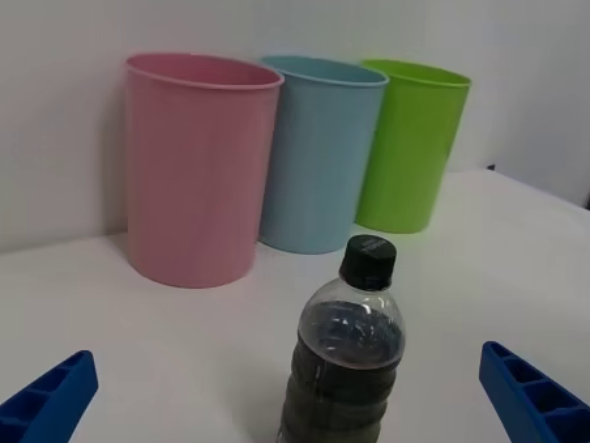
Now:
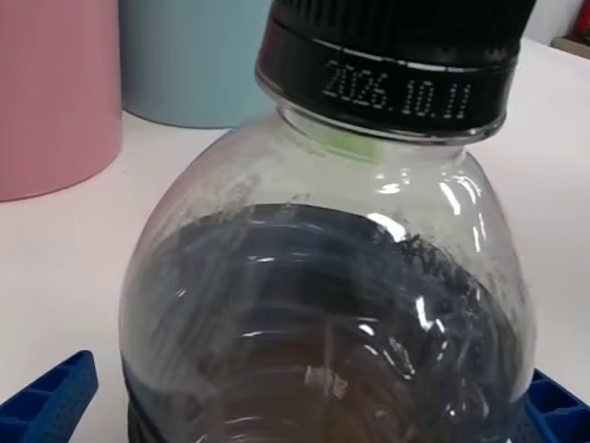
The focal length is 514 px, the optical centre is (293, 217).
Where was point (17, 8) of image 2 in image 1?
[226, 197]
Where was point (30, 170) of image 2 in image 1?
[213, 273]
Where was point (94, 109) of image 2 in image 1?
[248, 242]
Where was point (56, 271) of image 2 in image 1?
[226, 326]
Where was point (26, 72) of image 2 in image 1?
[223, 225]
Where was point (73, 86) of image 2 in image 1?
[241, 232]
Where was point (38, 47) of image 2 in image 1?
[230, 214]
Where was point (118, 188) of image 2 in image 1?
[254, 286]
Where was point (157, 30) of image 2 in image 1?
[282, 198]
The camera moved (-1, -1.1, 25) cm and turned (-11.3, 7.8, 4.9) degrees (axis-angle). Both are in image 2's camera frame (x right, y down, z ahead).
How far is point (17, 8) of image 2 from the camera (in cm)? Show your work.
Match in image 1: (226, 197)
Lens distortion: small
Without the rotation = (226, 197) rotated by (11.3, -7.8, -4.9) degrees = (144, 101)
Disparity in x = 144 - 17 = 127 px
Pixels from centre = 144 - 293 = -149 px
Depth = (focal length × move right - pixels from centre × move ahead) / disparity = (514 × (-1) - (-149) × 25) / 127 = (-514 - (-3725)) / 127 = 3211 / 127 = 25.3 cm
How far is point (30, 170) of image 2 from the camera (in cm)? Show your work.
Match in image 1: (213, 273)
Lens distortion: small
Without the rotation = (213, 273) rotated by (11.3, -7.8, -4.9) degrees = (140, 181)
Disparity in x = 140 - 30 = 110 px
Pixels from centre = 140 - 293 = -153 px
Depth = (focal length × move right - pixels from centre × move ahead) / disparity = (514 × (-1) - (-153) × 25) / 110 = (-514 - (-3825)) / 110 = 3311 / 110 = 30.1 cm
